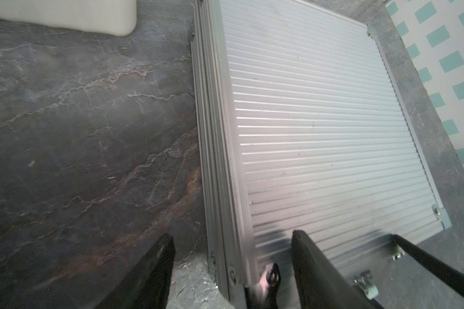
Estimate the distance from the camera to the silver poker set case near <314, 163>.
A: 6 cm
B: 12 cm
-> B
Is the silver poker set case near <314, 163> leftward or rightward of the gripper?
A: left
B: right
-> B
